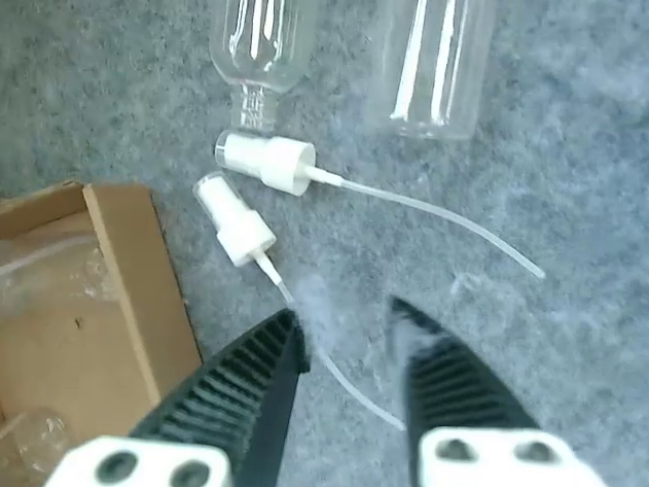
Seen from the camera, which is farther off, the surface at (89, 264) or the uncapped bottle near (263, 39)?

the surface at (89, 264)

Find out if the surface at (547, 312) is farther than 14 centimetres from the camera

yes

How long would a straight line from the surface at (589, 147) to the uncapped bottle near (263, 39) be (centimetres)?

around 14.4 centimetres

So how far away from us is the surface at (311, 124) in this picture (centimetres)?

around 20.9 centimetres

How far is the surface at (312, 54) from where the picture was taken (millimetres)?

around 205 millimetres

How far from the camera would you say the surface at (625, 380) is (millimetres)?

around 189 millimetres

